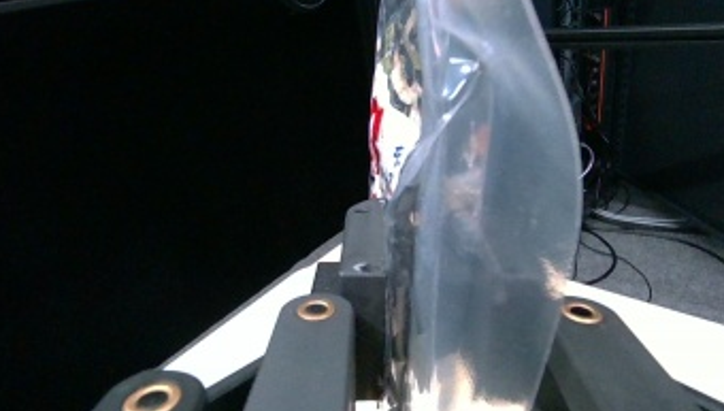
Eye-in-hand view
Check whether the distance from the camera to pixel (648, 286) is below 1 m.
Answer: nope
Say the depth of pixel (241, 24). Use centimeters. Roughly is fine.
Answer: 95
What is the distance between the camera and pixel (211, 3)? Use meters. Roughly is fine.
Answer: 0.89
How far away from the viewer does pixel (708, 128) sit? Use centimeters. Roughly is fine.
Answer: 125
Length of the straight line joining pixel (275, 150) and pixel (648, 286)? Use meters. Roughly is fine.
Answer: 1.17
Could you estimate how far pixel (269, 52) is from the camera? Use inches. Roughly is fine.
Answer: 40
